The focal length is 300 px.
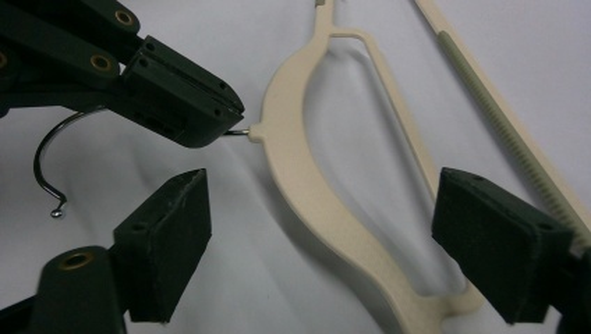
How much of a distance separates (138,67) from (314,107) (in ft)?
0.31

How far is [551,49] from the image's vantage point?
183mm

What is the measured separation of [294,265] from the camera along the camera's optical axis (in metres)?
0.12

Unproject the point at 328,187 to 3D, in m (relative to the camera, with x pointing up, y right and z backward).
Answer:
(-0.009, 0.014, -0.131)

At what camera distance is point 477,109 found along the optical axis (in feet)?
0.52

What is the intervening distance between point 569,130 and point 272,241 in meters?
0.16

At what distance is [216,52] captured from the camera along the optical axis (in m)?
0.20

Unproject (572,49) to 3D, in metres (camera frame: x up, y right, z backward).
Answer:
(0.071, 0.167, -0.182)

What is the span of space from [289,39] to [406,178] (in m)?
0.12

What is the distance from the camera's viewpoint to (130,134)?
160 mm

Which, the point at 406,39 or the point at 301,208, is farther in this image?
the point at 406,39

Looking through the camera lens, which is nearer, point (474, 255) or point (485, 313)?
point (474, 255)

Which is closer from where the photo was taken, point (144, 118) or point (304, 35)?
point (144, 118)

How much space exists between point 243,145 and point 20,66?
0.09 m

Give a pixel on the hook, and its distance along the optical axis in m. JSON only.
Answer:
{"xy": [38, 163], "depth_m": 0.153}

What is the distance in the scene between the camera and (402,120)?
0.515 feet

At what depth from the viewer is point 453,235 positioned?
0.286 ft

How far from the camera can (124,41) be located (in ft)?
0.33
